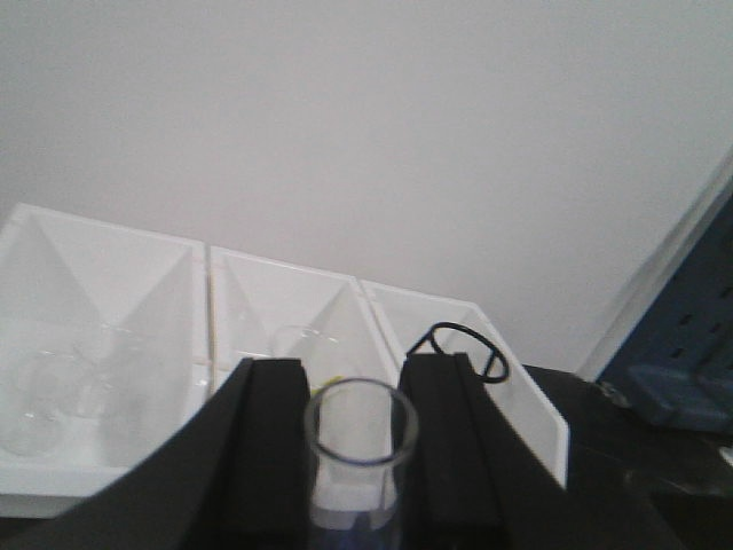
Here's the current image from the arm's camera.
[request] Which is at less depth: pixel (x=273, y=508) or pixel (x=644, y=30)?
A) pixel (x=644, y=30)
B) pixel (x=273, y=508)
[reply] B)
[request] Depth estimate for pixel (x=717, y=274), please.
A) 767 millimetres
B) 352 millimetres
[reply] A)
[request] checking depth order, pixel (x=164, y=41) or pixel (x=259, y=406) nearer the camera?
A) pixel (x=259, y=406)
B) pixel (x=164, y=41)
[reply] A)
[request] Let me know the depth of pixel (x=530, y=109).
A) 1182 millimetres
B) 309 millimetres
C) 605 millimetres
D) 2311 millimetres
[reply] C)
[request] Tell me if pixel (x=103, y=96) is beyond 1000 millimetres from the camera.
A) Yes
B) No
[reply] B)
